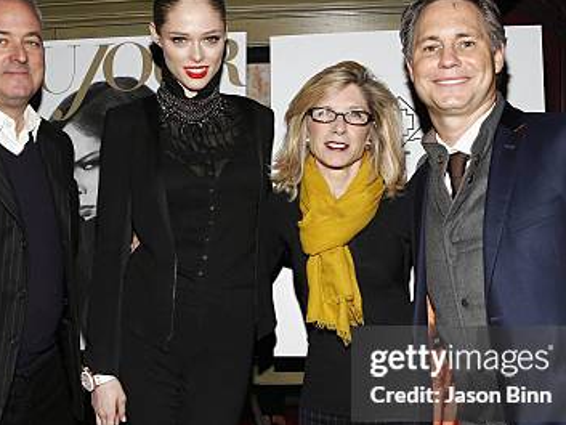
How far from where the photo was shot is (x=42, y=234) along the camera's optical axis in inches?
87.4

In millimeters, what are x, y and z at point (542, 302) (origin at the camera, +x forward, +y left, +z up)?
(1594, -507, -176)

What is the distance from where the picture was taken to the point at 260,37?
313 cm

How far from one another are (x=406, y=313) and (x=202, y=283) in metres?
0.54

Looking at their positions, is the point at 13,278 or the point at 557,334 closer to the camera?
the point at 557,334

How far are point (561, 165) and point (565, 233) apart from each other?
0.13 metres

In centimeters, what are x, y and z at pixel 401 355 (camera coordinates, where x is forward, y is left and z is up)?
(202, -30, -36)

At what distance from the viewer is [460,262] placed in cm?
173

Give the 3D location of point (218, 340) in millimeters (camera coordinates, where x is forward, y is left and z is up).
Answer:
(2121, 169, -337)

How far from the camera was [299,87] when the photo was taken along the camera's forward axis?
305 centimetres

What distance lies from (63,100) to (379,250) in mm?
1573

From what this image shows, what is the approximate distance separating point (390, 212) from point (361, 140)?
0.21m

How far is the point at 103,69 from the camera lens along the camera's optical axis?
311 cm

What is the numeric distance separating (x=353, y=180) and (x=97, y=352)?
0.82 metres

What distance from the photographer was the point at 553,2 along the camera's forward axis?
223 inches

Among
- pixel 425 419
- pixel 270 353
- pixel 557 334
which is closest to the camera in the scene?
pixel 557 334

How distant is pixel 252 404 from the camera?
11.3 feet

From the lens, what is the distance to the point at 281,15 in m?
3.13

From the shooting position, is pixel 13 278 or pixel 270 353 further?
pixel 270 353

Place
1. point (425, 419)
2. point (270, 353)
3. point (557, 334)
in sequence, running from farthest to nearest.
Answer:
point (270, 353)
point (425, 419)
point (557, 334)

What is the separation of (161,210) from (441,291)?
29.6 inches

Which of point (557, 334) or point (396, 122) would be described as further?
point (396, 122)

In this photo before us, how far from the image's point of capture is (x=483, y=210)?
5.55 feet
